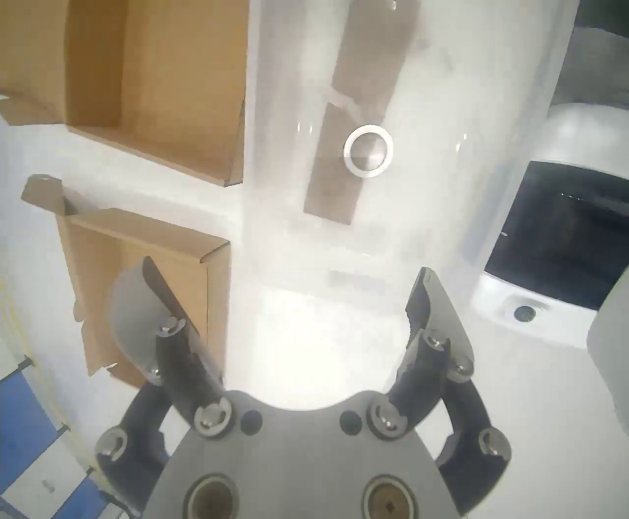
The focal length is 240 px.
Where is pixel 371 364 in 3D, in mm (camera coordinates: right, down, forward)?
(100, 158, 348)

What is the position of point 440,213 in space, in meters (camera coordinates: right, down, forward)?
(0.147, -0.050, 0.250)

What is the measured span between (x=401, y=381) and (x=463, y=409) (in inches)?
0.92

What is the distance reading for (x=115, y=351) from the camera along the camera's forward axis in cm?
44.4

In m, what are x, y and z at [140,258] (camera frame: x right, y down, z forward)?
(-0.274, 0.000, 0.383)

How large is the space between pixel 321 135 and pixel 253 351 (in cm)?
34.5

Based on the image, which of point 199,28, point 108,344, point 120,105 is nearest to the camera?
point 199,28

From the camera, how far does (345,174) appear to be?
0.26 metres

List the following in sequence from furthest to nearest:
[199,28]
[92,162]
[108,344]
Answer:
[108,344] > [92,162] > [199,28]

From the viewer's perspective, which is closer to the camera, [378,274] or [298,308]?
[378,274]

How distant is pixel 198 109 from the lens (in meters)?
0.26

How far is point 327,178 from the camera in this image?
0.27 meters

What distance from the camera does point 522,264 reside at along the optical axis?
1.951 feet

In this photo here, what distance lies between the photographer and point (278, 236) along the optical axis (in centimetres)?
30.8

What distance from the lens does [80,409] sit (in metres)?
2.63

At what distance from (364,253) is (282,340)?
198 millimetres

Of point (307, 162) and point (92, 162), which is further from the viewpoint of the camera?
point (92, 162)

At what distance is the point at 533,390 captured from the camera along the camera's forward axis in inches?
41.73

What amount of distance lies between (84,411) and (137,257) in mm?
3762

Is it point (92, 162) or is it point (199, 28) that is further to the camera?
point (92, 162)

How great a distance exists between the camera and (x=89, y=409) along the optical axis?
2526mm

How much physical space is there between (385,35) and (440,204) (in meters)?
0.17

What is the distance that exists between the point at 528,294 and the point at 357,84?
725 mm
